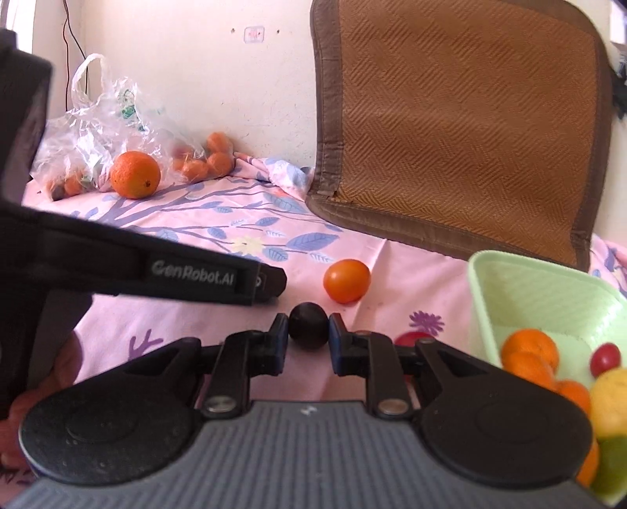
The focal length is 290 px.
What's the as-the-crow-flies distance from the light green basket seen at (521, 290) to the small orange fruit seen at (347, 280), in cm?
12.8 cm
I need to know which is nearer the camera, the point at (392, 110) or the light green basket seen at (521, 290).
the light green basket seen at (521, 290)
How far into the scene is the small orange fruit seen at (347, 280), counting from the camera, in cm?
18.6 cm
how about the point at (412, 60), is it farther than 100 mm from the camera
yes
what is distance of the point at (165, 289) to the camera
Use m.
0.080 m
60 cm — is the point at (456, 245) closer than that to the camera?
yes
